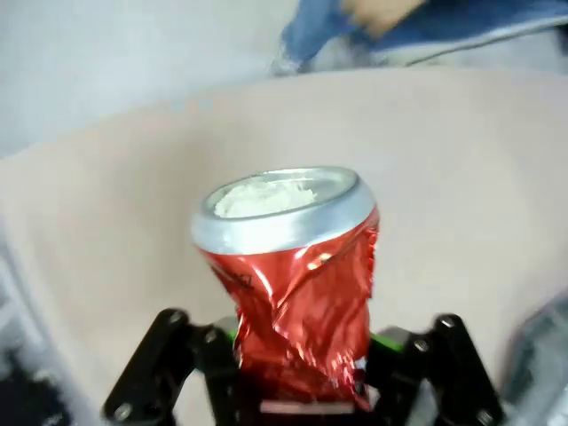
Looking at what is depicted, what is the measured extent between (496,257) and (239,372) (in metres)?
0.303

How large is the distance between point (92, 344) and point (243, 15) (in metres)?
1.008

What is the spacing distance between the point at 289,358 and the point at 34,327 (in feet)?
0.877

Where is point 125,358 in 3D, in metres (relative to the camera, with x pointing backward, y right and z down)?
(-0.240, -0.138, 0.124)

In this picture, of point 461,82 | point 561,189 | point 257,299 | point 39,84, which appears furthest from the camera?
point 39,84

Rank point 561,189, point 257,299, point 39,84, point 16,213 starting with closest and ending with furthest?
point 257,299
point 16,213
point 561,189
point 39,84

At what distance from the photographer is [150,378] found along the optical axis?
0.275 feet

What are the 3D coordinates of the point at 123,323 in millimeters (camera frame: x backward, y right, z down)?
(-232, -131, 87)

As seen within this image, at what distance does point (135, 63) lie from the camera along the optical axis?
2.858 feet

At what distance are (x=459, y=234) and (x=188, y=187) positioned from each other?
9.25 inches

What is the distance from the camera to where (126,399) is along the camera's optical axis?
0.075 m

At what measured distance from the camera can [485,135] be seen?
0.246 meters

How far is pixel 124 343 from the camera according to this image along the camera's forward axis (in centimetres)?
23.6

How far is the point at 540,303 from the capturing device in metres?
0.322

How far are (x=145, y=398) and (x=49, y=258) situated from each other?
0.655 feet

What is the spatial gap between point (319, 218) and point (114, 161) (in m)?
0.173

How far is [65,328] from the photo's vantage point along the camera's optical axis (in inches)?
8.81

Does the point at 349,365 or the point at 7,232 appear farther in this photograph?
the point at 7,232

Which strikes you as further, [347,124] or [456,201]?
[456,201]

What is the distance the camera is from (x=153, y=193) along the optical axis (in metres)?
0.213

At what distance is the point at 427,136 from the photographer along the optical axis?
0.236 metres

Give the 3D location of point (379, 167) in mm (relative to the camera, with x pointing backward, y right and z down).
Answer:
(-236, 73, -38)

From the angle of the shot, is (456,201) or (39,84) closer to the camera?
(456,201)
